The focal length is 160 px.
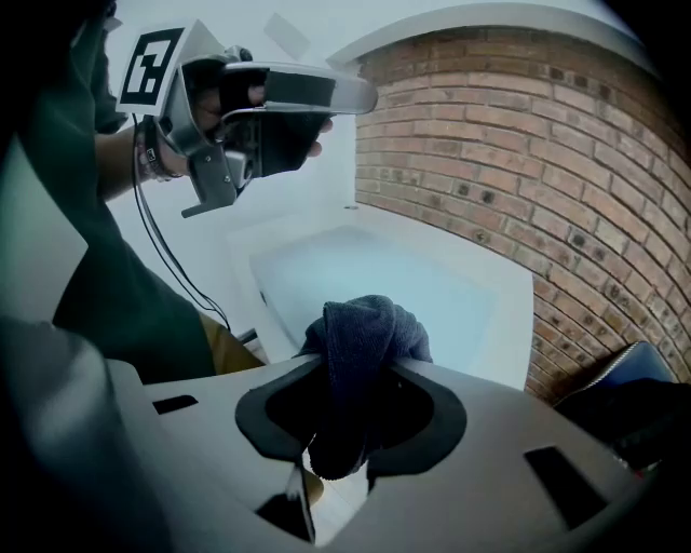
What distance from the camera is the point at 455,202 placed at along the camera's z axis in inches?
17.70

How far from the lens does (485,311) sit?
0.234 metres

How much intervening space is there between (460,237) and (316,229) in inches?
18.76

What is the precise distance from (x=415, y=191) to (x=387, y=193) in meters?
0.133

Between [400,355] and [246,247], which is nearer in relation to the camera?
[400,355]

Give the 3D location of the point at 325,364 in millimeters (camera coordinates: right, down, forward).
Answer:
(-14, 53, 86)

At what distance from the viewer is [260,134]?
110 mm

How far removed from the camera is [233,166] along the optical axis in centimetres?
9.7

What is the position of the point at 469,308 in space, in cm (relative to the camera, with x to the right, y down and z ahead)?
(20.8, 6.2, 24.3)

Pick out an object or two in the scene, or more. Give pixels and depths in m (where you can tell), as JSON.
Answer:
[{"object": "plain white wall", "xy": [297, 206], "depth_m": 0.660}, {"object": "brick wall", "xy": [561, 163]}]

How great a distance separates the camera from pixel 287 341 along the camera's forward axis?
0.666 feet

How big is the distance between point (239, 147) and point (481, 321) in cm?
37.6

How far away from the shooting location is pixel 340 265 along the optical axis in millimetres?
346

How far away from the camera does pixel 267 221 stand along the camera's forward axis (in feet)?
1.977

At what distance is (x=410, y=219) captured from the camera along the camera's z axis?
591 mm

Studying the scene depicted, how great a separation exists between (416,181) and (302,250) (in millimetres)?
468

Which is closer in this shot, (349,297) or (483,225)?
(349,297)

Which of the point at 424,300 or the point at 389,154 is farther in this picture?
the point at 389,154
